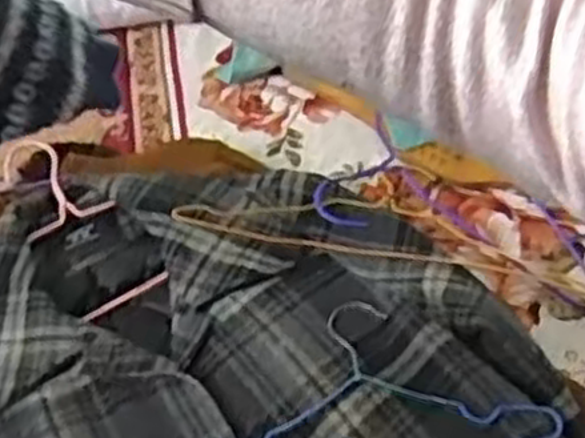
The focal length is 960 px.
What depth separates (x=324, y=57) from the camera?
32.6 cm

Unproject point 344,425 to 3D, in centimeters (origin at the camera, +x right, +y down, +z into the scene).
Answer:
(4.2, 16.3, 76.8)

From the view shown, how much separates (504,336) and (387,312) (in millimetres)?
103

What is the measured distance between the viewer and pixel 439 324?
0.80 meters

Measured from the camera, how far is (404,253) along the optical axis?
2.846ft

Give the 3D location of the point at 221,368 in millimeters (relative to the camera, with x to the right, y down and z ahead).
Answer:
(-57, 123, 812)

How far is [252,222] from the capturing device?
2.953ft

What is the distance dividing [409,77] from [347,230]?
585 mm

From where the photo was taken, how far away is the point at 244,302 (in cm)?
86.1

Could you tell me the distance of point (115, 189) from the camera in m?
0.96

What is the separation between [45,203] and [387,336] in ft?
1.25

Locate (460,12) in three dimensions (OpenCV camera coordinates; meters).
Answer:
(0.054, -0.066, 0.300)

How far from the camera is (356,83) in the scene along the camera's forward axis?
33.3 centimetres

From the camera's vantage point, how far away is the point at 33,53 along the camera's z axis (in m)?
0.64

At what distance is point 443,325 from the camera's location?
79.6cm
